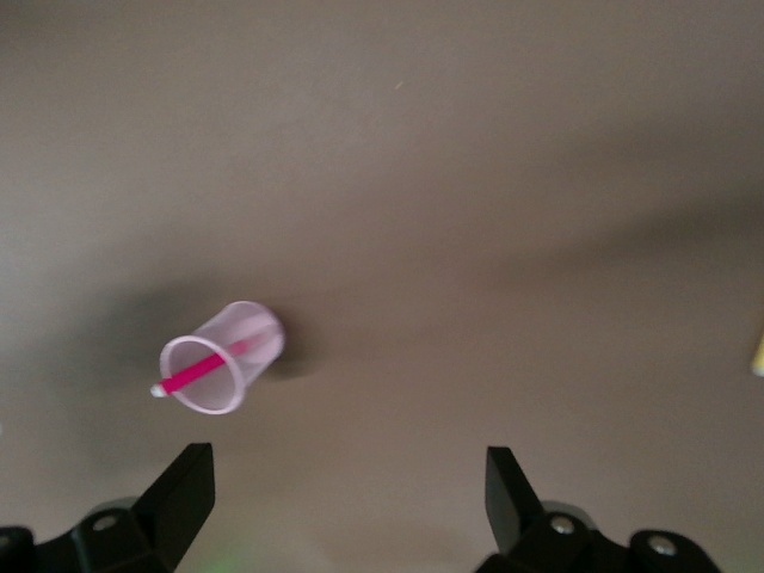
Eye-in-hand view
Starting at the middle of the photo, does the path to the holder @ (257,330) head towards or away from the left border? Towards
Which vertical edge of the frame is not the closest one to the holder @ (257,330), right or left? Right
